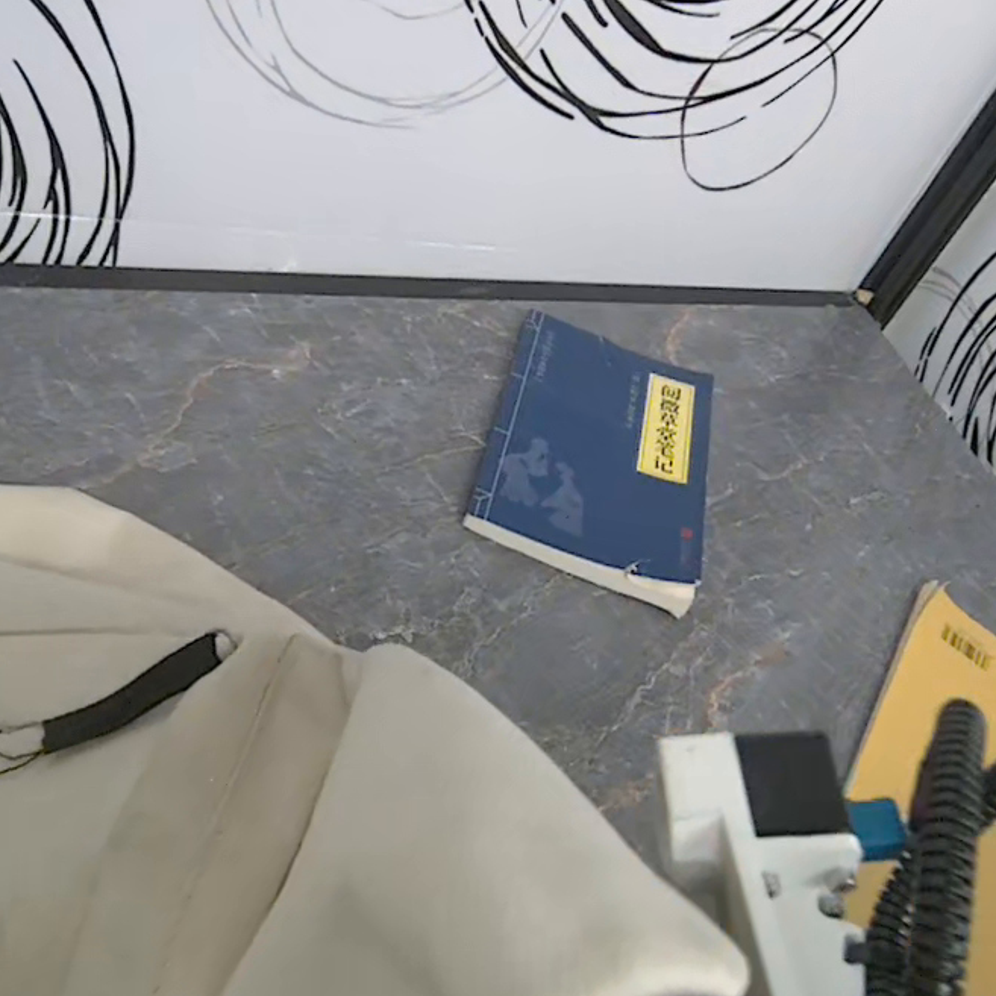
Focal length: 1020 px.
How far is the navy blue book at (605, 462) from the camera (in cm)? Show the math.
Actual span ≈ 12.9 cm
Edge pixels: (495, 420), (704, 501)
Span in pixels = √((704 − 495)² + (501 − 420)²) = 224 px
Depth = focal length × actual span / span in pixels = 1020 × 12.9 / 224 = 58.7 cm
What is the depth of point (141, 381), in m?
0.52
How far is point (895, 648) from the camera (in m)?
0.60
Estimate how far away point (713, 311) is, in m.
0.76
